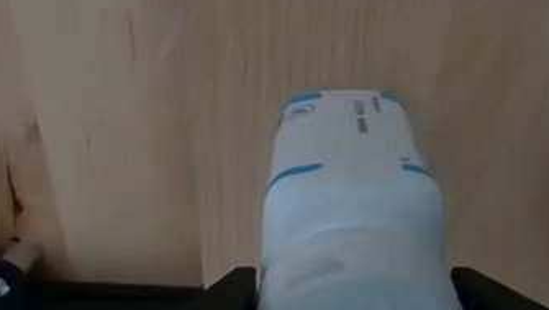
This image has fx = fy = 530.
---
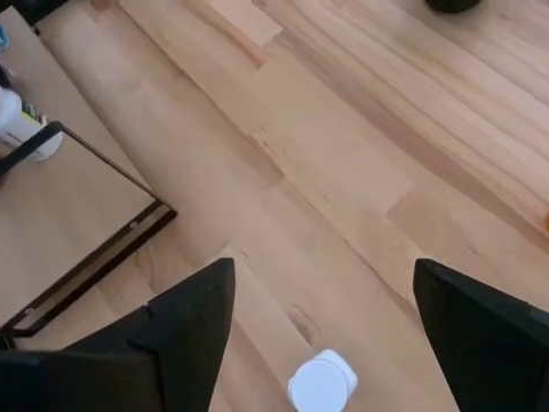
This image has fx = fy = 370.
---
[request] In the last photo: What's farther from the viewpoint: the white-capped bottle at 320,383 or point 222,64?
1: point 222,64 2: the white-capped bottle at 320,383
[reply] 1
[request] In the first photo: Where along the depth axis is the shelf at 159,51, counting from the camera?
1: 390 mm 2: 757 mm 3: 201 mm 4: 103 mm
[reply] 3
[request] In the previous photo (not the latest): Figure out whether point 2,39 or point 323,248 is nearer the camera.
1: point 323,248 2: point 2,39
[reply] 1
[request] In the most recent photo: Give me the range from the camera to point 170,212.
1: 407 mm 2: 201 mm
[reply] 1
